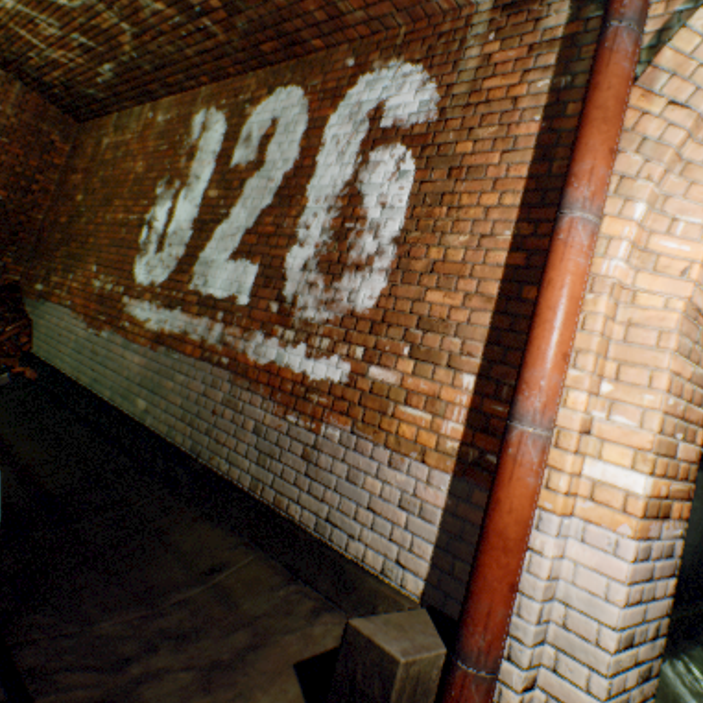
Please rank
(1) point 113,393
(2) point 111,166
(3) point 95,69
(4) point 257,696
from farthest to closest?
(2) point 111,166 → (3) point 95,69 → (1) point 113,393 → (4) point 257,696

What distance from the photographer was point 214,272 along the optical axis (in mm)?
5669

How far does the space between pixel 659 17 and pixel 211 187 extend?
4.55 meters

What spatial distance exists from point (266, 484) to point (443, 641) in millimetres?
1916

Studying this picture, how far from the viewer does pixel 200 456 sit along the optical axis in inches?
201

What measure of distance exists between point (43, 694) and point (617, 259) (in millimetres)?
3163

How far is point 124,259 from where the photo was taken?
7.35m

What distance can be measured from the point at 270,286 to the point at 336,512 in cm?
197

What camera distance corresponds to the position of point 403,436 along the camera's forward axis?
140 inches

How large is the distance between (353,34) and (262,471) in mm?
3628

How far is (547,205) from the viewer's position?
10.2ft

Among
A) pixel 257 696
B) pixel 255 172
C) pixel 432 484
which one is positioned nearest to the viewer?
pixel 257 696

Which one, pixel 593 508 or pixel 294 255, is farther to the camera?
pixel 294 255

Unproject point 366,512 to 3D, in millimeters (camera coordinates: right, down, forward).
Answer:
(108, 924, 3657)

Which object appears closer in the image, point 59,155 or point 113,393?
point 113,393

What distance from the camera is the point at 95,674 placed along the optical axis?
3.06 m

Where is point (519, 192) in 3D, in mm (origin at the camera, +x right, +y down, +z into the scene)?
(986, -932, 3279)

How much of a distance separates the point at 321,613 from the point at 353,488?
686 millimetres

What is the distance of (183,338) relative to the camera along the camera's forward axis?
5.80 metres

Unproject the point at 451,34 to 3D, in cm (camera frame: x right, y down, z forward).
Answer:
(73, -231, 398)

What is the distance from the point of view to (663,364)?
2.59 metres

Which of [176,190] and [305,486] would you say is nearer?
[305,486]

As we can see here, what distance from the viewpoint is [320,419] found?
4.13 metres
